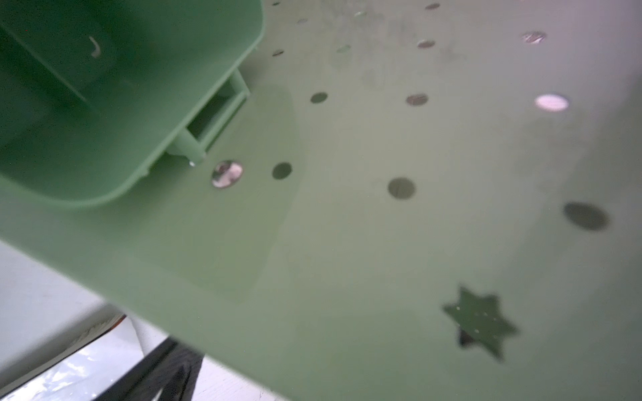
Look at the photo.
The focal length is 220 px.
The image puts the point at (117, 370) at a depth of 5.7in.
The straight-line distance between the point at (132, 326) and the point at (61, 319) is 1.4in.
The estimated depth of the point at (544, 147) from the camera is 2.2in.
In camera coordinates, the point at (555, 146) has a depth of 2.2in.
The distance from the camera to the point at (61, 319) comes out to 4.9in.
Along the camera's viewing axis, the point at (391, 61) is 3.2in out.
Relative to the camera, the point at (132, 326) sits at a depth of 5.9in.
